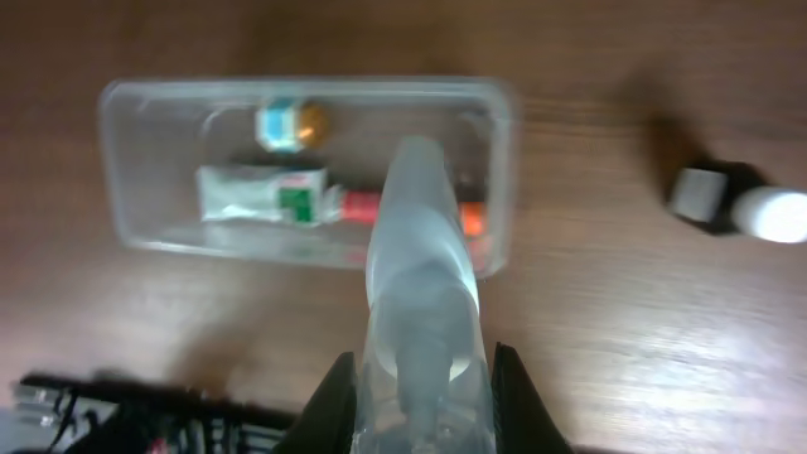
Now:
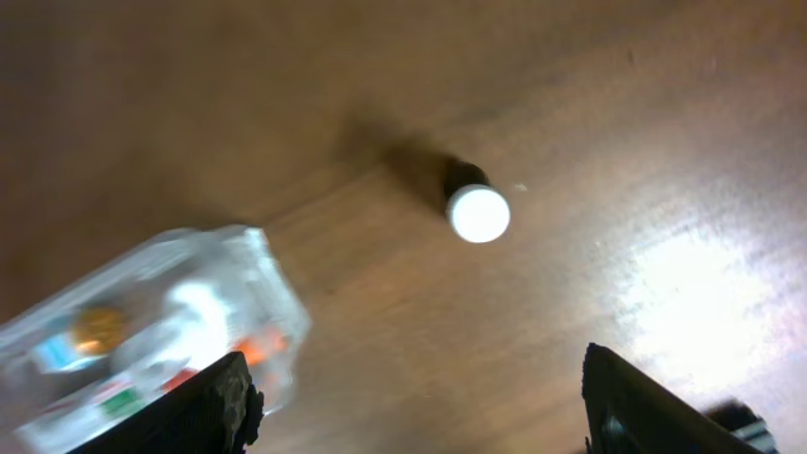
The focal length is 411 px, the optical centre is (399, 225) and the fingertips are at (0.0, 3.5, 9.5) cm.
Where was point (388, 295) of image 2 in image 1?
[565, 239]
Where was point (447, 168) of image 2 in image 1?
[697, 159]
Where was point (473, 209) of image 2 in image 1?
[791, 216]
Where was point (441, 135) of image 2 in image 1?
[714, 130]
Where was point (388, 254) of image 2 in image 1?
[596, 205]
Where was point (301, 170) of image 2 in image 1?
[571, 91]
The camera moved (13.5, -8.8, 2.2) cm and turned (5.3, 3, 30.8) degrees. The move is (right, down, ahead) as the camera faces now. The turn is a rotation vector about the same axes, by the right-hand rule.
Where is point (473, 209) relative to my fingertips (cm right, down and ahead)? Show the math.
In image 1: (791, 216)
Lens distortion: small
Corrected for the turn = (791, 216) rotated by (-5.3, -3, -30.8) degrees = (700, 70)
Disparity in x = 700 - 473 = 227 px
Pixels from centre = 700 - 399 = 301 px
Depth = (focal length * move right - pixels from centre * move ahead) / disparity = (411 * 13.5 - 301 * 2.2) / 227 = (5548.5 - 662.2) / 227 = 4886.3 / 227 = 21.5 cm
Right of the camera = (x - centre x) * depth / focal length = (473 - 399) * 21.5 / 411 = 3.9 cm
Down from the camera = (y - centre y) * depth / focal length = (209 - 225) * 21.5 / 411 = -0.8 cm
From the fingertips = (right, down, depth) - fingertips = (3.9, -0.8, 21.5) - (0.0, 3.5, 9.5) = (3.9, -4.3, 12.0) cm
Between the fingers? no
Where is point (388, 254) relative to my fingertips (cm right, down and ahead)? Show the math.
In image 1: (596, 205)
Lens distortion: small
Corrected for the turn = (596, 205) rotated by (-5.3, -3, -30.8) degrees = (542, 152)
Disparity in x = 542 - 388 = 154 px
Pixels from centre = 542 - 399 = 143 px
Depth = (focal length * move right - pixels from centre * move ahead) / disparity = (411 * 13.5 - 143 * 2.2) / 154 = (5548.5 - 314.6) / 154 = 5233.9 / 154 = 34.0 cm
Right of the camera = (x - centre x) * depth / focal length = (388 - 399) * 34.0 / 411 = -0.9 cm
Down from the camera = (y - centre y) * depth / focal length = (254 - 225) * 34.0 / 411 = 2.4 cm
From the fingertips = (right, down, depth) - fingertips = (-0.9, 2.4, 34.0) - (0.0, 3.5, 9.5) = (-0.9, -1.1, 24.5) cm
Between the fingers? no
